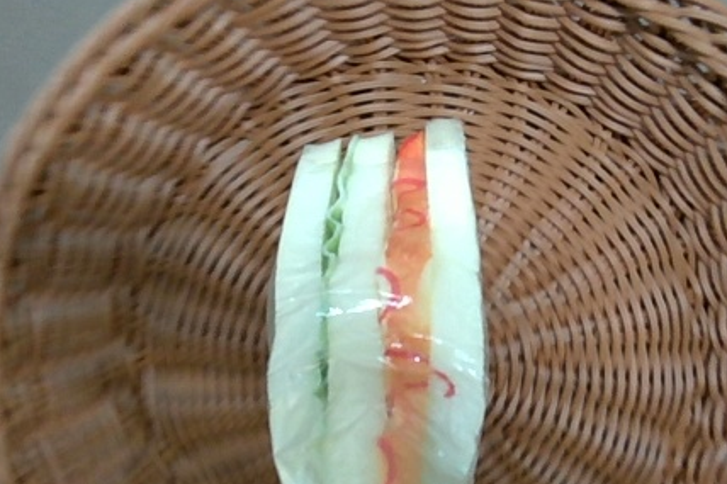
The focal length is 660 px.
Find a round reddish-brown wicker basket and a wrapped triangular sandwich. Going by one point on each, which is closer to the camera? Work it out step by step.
Round reddish-brown wicker basket: at (678, 245), depth: about 24.4 cm
Wrapped triangular sandwich: at (383, 382), depth: about 13.9 cm
Compare the depths: 13.9 < 24.4
Answer: wrapped triangular sandwich
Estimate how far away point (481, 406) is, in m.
0.141
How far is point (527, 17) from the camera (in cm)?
21.2
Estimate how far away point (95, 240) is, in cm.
22.8
